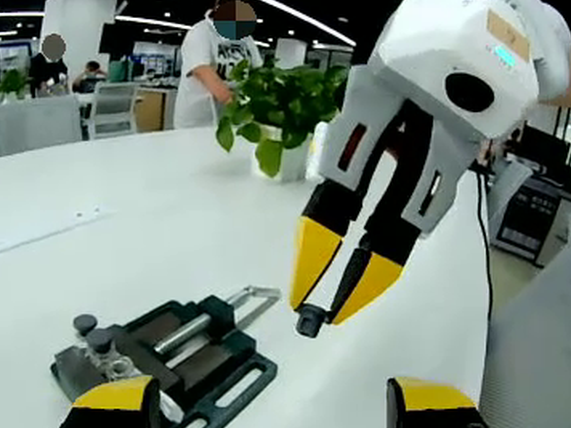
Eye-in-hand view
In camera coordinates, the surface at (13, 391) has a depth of 179 mm.
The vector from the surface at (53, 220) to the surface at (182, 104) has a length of 1222 mm.
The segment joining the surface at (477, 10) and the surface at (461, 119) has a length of 58 mm.
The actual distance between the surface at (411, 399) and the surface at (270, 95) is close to 700 mm.
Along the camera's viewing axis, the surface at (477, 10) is 102 mm out.
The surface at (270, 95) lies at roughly 706 mm from the camera.
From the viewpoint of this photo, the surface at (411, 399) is 84 mm away.
